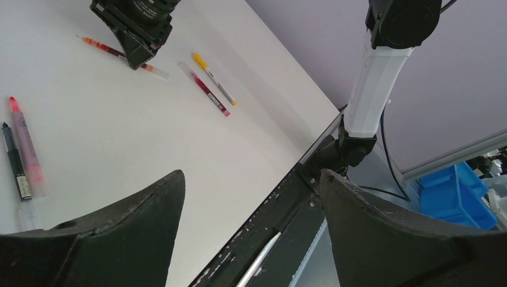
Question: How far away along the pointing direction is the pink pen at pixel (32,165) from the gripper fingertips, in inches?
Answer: ~3.6 inches

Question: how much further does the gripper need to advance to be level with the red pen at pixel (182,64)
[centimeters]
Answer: ~37.9 centimeters

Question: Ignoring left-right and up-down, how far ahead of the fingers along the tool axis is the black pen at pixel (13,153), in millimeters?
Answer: ~99 millimeters

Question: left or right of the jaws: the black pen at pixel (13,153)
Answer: Left

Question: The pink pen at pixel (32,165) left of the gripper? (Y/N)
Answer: Y

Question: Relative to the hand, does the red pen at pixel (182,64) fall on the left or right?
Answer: Left

